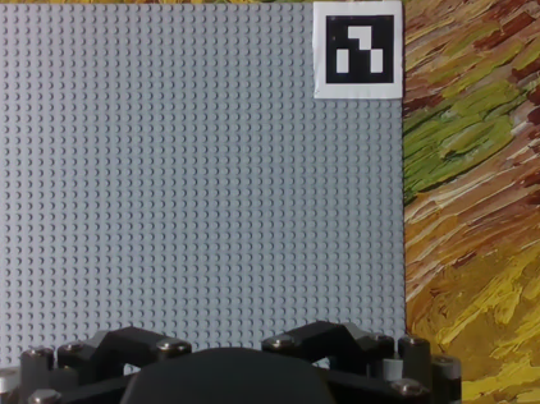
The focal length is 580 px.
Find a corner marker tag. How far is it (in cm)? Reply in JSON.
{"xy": [356, 27], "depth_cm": 42.2}
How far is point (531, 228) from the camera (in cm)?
42.5
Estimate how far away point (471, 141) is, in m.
0.424
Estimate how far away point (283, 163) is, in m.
0.421
